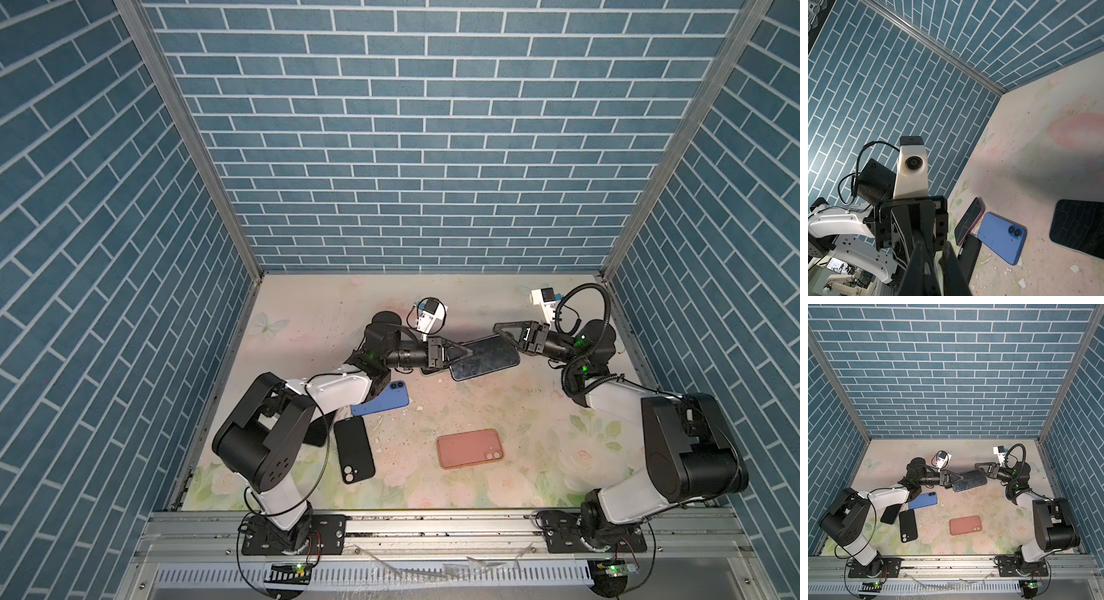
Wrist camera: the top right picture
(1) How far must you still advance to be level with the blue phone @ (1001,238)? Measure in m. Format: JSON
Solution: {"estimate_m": 0.193}
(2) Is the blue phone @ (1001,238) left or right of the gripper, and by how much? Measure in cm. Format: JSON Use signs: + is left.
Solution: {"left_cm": -15.9}
